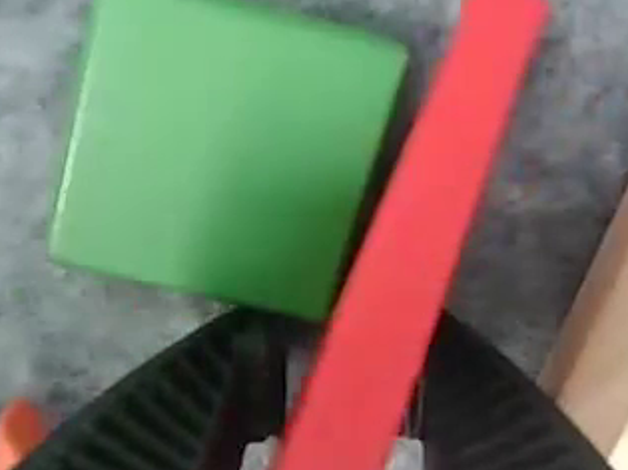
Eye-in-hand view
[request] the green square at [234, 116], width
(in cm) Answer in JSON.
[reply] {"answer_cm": 3.3}
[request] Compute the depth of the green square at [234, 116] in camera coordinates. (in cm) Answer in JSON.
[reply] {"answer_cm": 9.8}
